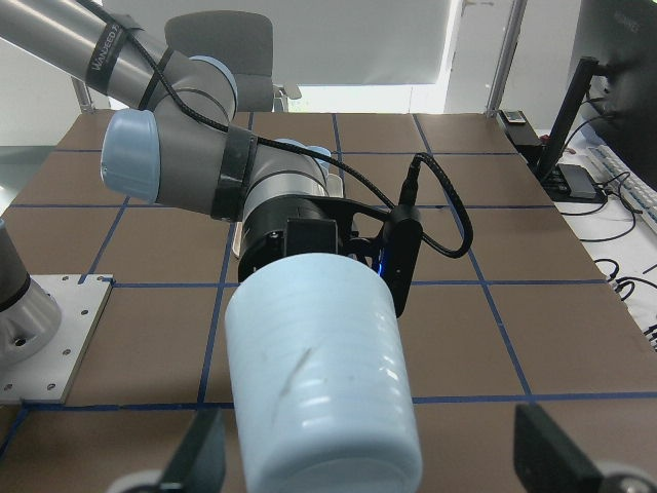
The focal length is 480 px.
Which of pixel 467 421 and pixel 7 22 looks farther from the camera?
pixel 467 421

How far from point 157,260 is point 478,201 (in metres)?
0.69

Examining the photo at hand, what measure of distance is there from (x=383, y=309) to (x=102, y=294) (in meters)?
0.72

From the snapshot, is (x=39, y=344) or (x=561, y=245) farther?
(x=561, y=245)

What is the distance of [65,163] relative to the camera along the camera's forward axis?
1145 millimetres

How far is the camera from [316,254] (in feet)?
0.76

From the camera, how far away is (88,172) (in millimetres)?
1120

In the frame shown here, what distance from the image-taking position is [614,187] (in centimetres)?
123.3

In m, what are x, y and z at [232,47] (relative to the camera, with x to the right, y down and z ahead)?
(-0.409, -0.829, 1.990)

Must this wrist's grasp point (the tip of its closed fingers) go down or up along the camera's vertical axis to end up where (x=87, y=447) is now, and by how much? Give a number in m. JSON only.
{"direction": "down", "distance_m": 0.204}

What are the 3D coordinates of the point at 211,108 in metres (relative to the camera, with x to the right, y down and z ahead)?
(-0.110, -0.128, 0.444)

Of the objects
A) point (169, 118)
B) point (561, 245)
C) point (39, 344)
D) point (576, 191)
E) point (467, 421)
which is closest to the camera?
point (169, 118)

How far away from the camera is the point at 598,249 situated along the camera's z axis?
1045 millimetres

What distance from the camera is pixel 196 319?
790 mm

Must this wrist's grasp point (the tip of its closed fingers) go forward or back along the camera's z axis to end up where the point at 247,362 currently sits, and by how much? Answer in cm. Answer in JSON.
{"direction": "forward", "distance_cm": 4.1}

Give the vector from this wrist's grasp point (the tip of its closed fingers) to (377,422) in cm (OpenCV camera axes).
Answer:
(0.5, 0.5, 1.1)

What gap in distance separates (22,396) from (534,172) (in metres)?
1.19

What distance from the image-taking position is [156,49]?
1.510 ft

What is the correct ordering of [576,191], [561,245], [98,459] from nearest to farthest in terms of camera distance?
1. [98,459]
2. [561,245]
3. [576,191]

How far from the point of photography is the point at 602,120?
1120mm

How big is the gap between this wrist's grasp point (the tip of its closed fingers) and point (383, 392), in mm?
23

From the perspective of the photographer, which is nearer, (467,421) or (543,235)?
(467,421)

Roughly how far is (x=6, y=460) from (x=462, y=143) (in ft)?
3.82

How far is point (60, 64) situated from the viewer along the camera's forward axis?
0.45 m

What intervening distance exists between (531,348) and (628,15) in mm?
740

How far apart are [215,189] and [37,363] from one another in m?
0.51

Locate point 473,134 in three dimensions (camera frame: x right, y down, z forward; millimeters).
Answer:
(396, -312, 1323)
